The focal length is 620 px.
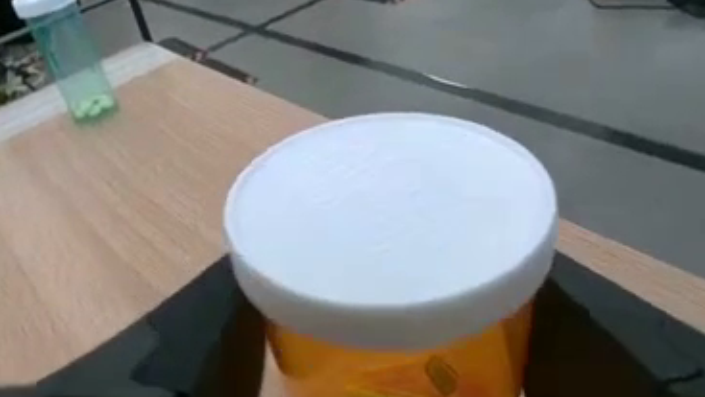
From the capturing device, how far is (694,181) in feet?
4.69

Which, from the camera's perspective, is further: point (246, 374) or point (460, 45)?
point (460, 45)

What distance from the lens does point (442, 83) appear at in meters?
1.92

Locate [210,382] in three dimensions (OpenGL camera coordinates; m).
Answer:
(-0.016, -0.021, -0.072)

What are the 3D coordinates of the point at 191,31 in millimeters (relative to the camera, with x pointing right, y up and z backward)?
(-682, 706, -2572)

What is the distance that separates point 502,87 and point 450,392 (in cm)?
185.9

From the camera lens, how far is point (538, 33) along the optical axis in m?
2.06

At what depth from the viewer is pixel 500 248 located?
75mm

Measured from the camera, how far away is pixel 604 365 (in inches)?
2.93

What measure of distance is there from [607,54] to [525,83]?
283 mm

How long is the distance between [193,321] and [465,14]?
2316mm

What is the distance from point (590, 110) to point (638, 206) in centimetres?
39.0

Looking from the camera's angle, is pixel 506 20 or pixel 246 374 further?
pixel 506 20

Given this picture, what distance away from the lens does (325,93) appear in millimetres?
1994

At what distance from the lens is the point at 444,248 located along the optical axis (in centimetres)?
7.6

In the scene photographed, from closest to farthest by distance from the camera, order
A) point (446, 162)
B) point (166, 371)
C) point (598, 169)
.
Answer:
1. point (166, 371)
2. point (446, 162)
3. point (598, 169)

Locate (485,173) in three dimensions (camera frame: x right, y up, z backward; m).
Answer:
(0.018, 0.004, -0.086)

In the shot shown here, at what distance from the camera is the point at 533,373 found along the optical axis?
0.09 meters

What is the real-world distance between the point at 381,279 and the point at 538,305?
0.03 m

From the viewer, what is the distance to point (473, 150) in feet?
0.29

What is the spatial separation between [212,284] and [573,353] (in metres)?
0.05

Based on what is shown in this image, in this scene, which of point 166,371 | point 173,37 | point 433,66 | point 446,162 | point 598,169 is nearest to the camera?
point 166,371
